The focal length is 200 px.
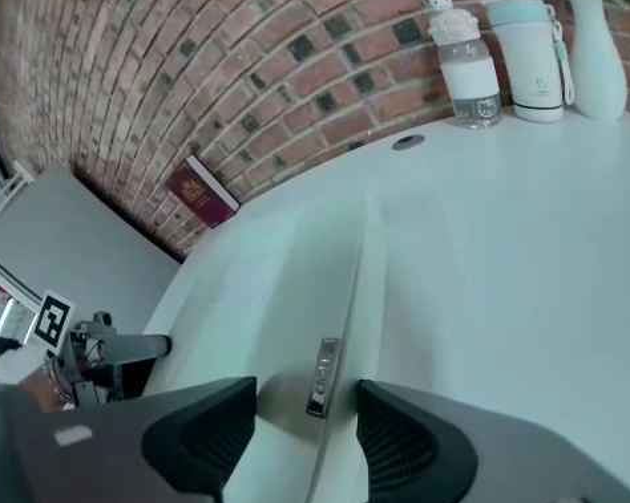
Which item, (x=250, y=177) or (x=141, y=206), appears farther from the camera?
(x=141, y=206)

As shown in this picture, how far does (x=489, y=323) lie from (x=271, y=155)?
0.52 meters

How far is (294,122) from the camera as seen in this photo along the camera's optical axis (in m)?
0.41

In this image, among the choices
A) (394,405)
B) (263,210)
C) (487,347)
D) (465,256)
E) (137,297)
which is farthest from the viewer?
(137,297)

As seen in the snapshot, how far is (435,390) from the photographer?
95 millimetres

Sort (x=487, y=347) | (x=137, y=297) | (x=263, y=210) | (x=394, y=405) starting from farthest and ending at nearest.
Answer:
(x=137, y=297) → (x=263, y=210) → (x=487, y=347) → (x=394, y=405)

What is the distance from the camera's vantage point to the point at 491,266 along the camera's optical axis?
0.418 feet

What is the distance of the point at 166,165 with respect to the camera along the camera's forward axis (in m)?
0.55

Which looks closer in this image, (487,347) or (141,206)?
(487,347)

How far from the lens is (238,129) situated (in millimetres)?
439

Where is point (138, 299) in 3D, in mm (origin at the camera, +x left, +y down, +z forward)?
(779, 187, 692)

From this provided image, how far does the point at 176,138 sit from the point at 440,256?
0.67 meters

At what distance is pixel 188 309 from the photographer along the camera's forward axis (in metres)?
0.15

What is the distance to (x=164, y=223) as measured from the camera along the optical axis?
791 millimetres

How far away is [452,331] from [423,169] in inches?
8.58

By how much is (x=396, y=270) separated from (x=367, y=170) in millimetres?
215

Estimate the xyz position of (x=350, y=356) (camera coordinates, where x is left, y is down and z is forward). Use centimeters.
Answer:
(-1.8, 5.0, 8.8)

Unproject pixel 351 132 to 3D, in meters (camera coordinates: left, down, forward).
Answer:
(-0.077, -0.255, 0.402)

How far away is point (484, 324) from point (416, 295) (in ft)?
0.18

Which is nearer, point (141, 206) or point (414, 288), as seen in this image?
point (414, 288)

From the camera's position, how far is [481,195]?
6.76 inches

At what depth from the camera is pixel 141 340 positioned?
0.498 feet

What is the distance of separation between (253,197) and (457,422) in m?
0.64
